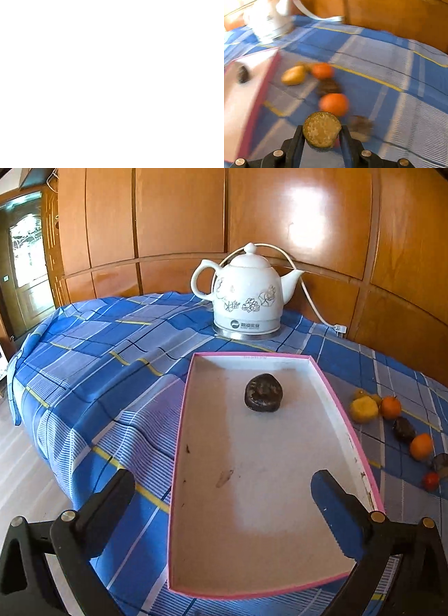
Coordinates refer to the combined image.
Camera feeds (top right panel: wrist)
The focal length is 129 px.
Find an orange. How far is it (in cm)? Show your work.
Position in the image: (334, 104)
Opposite edges: (321, 98), (349, 109)
Size in pixels = sqrt((349 - 321)^2 + (109 - 98)^2) = 30 px
True size ≈ 4.6 cm
Distance from the camera = focal length * true size / size in pixels = 129 * 4.6 / 30 = 19.8 cm
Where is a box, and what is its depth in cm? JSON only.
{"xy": [265, 81], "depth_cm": 26.3}
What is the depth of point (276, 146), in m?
0.192
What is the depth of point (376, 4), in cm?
30.9
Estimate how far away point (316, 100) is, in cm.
23.7
